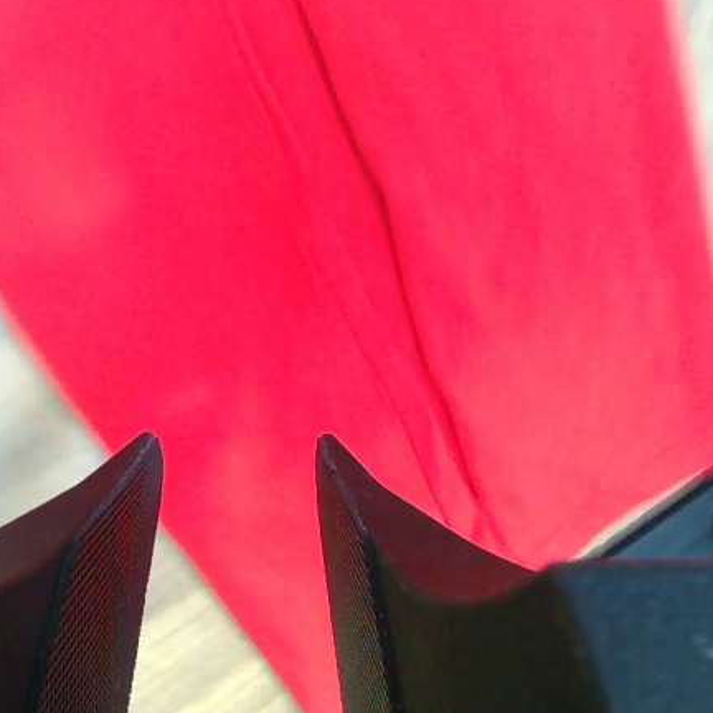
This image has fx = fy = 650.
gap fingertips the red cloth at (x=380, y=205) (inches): 4
